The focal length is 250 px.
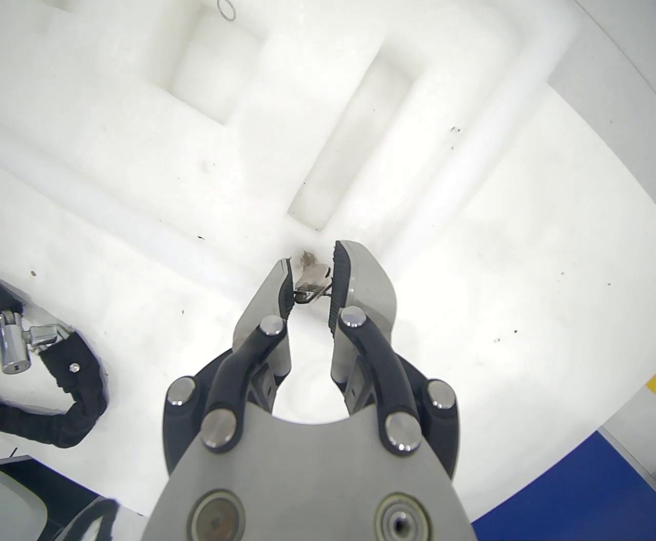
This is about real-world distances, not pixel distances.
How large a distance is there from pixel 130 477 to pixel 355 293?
37.9cm

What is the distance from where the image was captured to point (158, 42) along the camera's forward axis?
0.433 ft

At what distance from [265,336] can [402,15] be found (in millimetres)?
180

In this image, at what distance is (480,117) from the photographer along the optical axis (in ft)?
0.45

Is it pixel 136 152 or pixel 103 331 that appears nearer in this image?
pixel 136 152

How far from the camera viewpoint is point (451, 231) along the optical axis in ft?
0.54

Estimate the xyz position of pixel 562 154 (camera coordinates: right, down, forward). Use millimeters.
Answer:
(162, -68, 145)

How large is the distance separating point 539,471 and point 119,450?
0.47 metres

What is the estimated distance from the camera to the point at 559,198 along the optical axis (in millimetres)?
154

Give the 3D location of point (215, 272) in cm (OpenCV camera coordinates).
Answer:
(-7.6, 1.0, 18.0)

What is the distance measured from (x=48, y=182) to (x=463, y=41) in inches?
11.34

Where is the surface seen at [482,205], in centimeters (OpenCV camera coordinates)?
(11.1, -3.6, 15.8)

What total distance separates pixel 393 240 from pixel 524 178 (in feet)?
0.31

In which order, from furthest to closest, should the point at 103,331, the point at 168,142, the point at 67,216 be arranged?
1. the point at 103,331
2. the point at 67,216
3. the point at 168,142

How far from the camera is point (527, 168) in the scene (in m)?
0.15

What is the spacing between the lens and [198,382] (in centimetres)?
7.4

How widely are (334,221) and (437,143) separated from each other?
0.258ft

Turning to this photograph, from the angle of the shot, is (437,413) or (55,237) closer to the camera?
(437,413)

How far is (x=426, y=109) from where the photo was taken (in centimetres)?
13.9

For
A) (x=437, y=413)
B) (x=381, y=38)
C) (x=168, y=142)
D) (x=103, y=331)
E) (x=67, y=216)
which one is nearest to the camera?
(x=437, y=413)

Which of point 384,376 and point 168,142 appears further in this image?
point 168,142

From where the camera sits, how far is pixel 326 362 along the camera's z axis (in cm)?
20.1

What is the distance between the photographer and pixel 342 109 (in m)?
0.14
